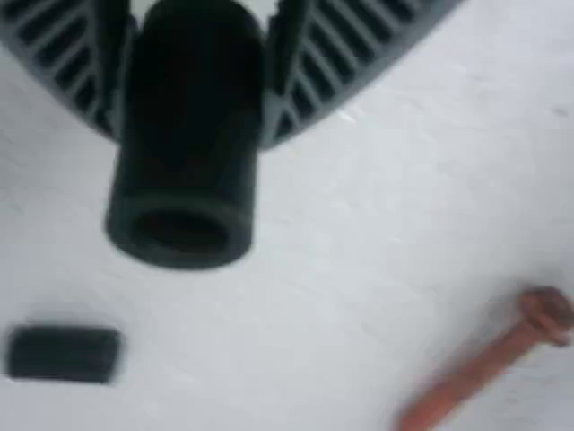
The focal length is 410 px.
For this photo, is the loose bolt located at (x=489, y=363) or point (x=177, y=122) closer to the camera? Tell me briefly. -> Point (x=177, y=122) is nearer.
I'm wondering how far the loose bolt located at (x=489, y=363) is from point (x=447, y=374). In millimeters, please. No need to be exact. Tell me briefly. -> Looks like 21 mm.
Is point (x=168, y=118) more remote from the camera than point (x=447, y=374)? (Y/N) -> N.
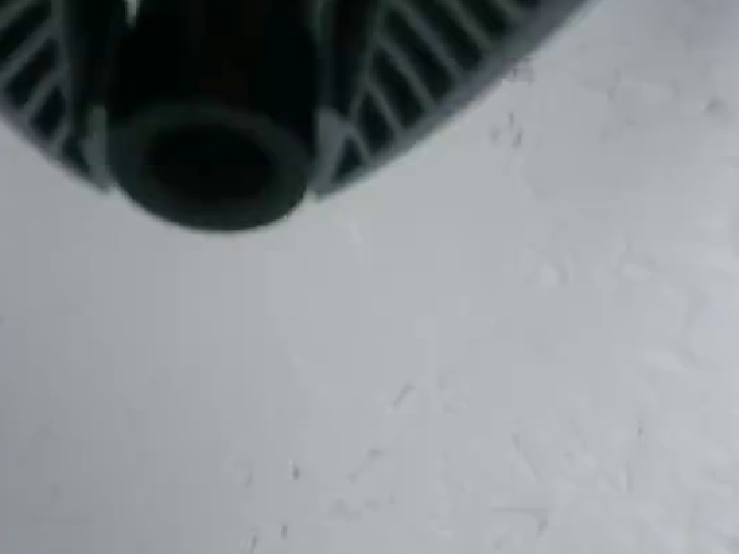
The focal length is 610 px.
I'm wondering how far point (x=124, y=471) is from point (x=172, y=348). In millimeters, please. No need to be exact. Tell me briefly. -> Looks like 53 mm.
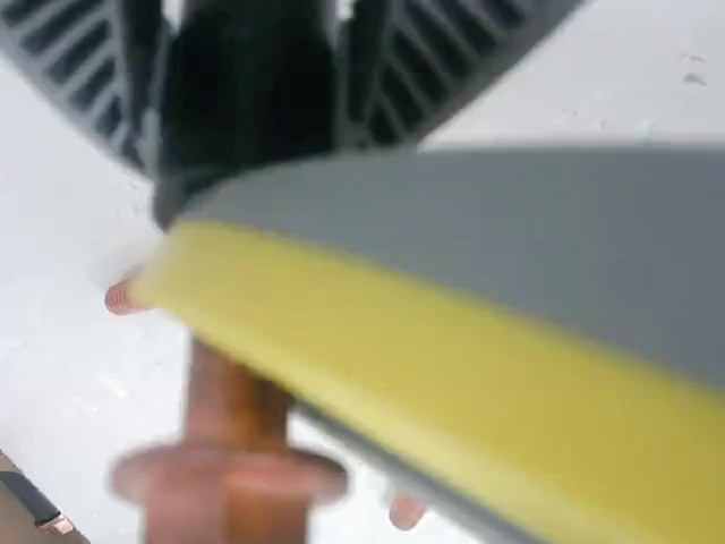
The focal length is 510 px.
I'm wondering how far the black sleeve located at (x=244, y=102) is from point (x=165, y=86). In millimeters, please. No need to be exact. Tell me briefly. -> Looks like 14 mm.
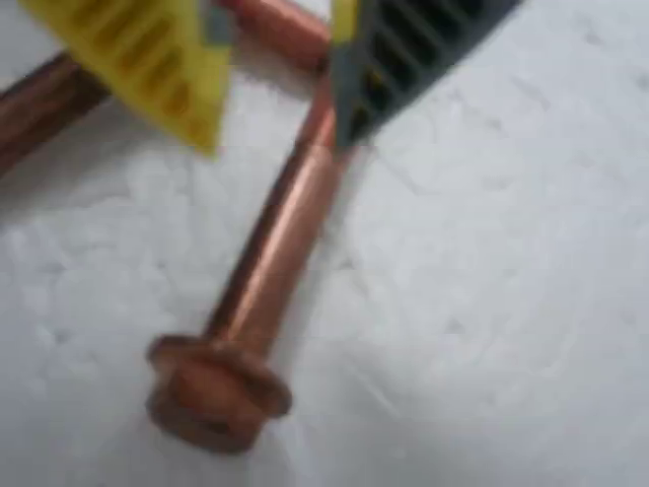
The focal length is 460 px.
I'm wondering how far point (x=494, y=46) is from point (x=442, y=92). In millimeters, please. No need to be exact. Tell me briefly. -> Looks like 17 mm.
